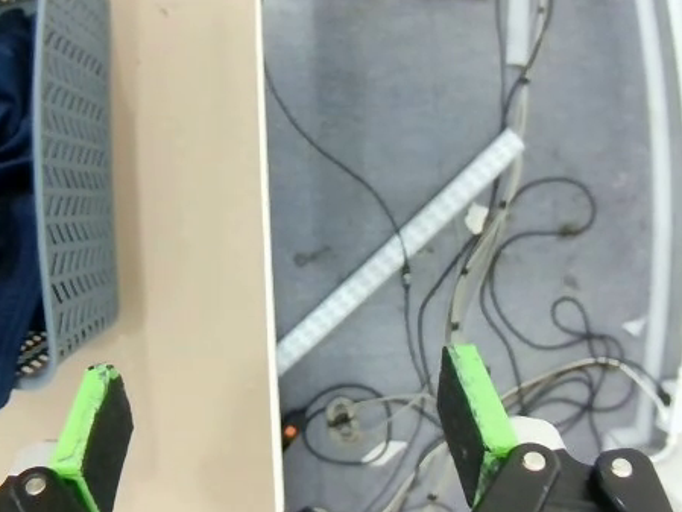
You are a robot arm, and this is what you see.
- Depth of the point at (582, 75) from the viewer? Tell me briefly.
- Approximately 4.2 feet.
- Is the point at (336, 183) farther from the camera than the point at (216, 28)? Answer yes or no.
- yes
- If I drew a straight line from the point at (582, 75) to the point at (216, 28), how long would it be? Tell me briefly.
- The distance is about 3.8 feet.
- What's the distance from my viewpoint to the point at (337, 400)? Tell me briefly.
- Its depth is about 4.4 feet.
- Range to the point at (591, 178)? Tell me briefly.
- Approximately 4.2 feet.
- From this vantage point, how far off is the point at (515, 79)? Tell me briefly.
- That's 4.1 feet.
